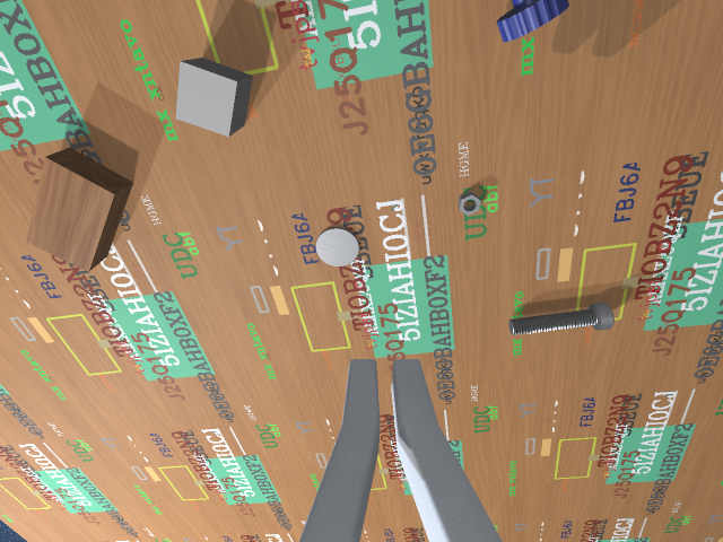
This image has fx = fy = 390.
fingertips to the coin along approach axis: 96 millimetres.
tool tip to the block at (212, 96): 128 millimetres.
the nut along-axis offset from the gripper tips: 92 millimetres.
axial distance tip to the block at (77, 208): 90 millimetres.
fingertip distance (the spot at pixel (197, 82)): 134 millimetres.
